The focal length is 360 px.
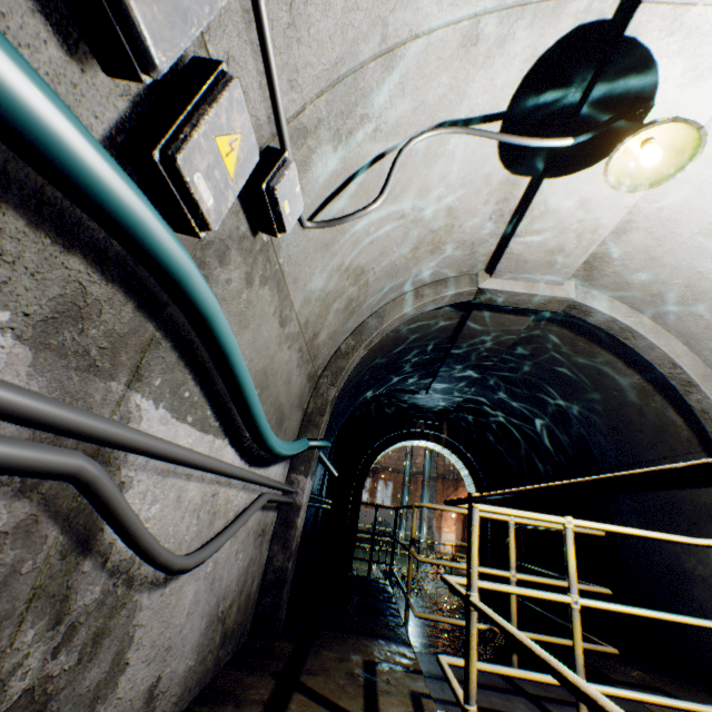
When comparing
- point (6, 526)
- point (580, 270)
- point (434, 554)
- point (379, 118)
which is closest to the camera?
point (6, 526)

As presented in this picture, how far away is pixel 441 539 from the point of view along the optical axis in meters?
21.9

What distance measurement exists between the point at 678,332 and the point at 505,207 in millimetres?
2367

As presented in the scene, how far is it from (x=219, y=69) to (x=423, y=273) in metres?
3.15

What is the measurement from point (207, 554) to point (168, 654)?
1.58 feet

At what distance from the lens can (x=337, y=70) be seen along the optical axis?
162 cm

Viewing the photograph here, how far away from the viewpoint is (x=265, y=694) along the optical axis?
2.08 meters

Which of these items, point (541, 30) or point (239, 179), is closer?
point (239, 179)

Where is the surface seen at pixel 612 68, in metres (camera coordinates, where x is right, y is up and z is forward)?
(1.57, 1.76, 2.18)

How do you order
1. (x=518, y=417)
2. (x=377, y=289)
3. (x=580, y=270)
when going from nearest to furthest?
(x=377, y=289), (x=580, y=270), (x=518, y=417)

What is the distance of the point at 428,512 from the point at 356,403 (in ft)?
62.7

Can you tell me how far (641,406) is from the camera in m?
4.65

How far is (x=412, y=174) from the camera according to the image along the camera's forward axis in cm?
260

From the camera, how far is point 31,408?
689mm

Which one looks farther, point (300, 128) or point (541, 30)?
point (541, 30)

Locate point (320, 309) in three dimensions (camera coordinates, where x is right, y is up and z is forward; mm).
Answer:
(-289, 380, 2934)

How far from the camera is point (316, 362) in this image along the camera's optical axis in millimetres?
3445

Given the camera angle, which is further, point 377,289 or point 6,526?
point 377,289

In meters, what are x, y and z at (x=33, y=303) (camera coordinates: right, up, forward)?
(-0.68, 0.11, 0.76)

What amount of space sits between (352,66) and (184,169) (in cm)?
123

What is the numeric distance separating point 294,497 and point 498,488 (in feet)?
27.0

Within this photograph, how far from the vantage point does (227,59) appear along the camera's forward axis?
116 centimetres

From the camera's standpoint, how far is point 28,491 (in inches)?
32.0
